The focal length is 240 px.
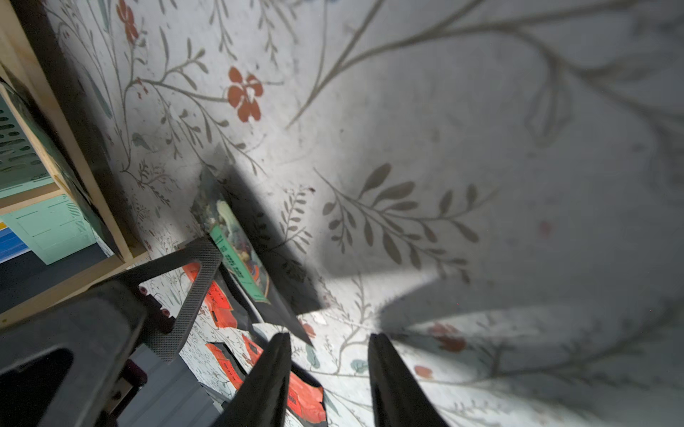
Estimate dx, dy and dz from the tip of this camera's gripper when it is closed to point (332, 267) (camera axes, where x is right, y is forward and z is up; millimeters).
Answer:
(0, 9, 27)

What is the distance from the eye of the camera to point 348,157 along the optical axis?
7.5 cm

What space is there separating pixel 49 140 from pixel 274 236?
213 mm

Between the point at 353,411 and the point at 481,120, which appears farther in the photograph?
the point at 353,411

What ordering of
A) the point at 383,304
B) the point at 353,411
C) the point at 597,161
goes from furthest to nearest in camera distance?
the point at 353,411
the point at 383,304
the point at 597,161

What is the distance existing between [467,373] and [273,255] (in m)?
0.096

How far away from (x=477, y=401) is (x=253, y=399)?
8.4 cm

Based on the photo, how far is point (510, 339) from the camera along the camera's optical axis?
0.237ft

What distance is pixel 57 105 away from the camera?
0.173m

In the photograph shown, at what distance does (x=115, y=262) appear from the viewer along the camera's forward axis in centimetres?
27.8

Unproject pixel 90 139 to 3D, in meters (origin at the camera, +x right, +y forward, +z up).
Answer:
(-0.234, 0.232, 0.063)

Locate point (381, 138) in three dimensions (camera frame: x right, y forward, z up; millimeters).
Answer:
(14, 67, 18)

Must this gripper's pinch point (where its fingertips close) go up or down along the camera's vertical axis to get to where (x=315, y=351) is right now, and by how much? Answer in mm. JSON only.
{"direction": "down", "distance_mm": 32}

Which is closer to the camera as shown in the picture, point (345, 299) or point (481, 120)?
point (481, 120)

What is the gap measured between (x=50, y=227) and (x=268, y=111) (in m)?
0.623

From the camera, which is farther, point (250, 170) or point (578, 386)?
point (250, 170)

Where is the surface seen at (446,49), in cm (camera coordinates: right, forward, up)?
(2.4, 5.1, 3.2)

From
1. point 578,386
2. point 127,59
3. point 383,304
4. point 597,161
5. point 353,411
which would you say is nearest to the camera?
point 597,161

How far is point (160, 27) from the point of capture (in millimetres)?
99

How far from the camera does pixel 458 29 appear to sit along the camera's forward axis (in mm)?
48

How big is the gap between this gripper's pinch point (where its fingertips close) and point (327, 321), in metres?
0.031

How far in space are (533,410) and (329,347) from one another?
0.297 feet

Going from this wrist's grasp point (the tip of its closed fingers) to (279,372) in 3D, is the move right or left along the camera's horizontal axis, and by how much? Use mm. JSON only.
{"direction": "left", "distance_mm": 18}

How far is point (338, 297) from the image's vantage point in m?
0.111

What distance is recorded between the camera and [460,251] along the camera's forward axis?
6.9 cm

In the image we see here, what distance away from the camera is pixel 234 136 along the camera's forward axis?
10.2 cm

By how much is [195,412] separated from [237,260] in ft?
2.523
